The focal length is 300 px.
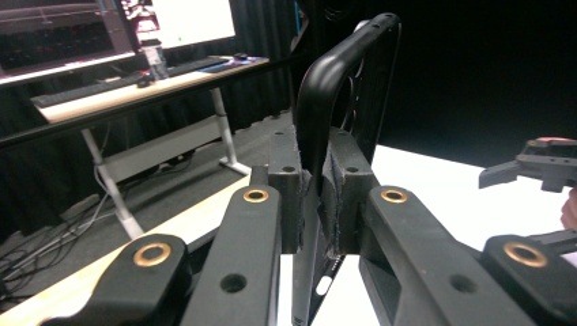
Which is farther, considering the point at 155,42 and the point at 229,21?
the point at 229,21

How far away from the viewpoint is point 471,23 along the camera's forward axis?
88.4 centimetres

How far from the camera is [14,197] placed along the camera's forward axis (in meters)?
1.648

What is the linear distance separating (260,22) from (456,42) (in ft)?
6.042

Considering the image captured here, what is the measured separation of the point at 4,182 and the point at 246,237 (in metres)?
2.178

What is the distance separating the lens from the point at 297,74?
153.3cm

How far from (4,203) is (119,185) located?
583mm

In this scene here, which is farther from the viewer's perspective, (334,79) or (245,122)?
(245,122)

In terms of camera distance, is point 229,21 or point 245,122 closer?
point 229,21

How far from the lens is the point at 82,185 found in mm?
1910

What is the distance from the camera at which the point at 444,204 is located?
0.475 meters

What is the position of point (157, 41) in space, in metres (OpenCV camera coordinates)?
(-0.565, -0.526, 1.264)

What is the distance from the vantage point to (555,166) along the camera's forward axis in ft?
0.930

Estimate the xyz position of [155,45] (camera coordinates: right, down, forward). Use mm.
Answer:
(-562, -501, 1245)

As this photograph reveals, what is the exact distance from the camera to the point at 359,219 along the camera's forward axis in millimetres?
87

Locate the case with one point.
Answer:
(344, 87)

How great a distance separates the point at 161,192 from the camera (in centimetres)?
194.4

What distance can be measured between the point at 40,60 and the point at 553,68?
6.158 ft
